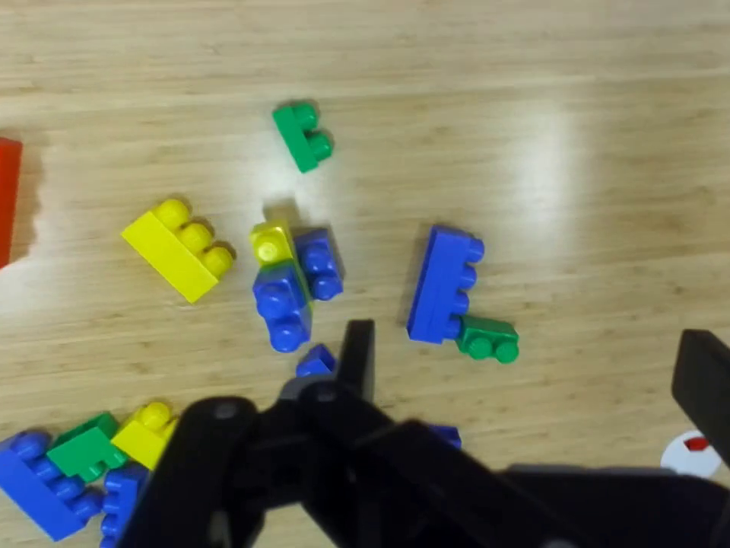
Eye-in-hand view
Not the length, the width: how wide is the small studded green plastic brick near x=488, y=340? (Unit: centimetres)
6.3 centimetres.
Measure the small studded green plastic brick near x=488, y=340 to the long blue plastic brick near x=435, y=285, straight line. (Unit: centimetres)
8.6 centimetres.
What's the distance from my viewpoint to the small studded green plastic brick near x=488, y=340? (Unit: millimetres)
613 millimetres.
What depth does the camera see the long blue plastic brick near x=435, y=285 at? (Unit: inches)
23.6 inches.
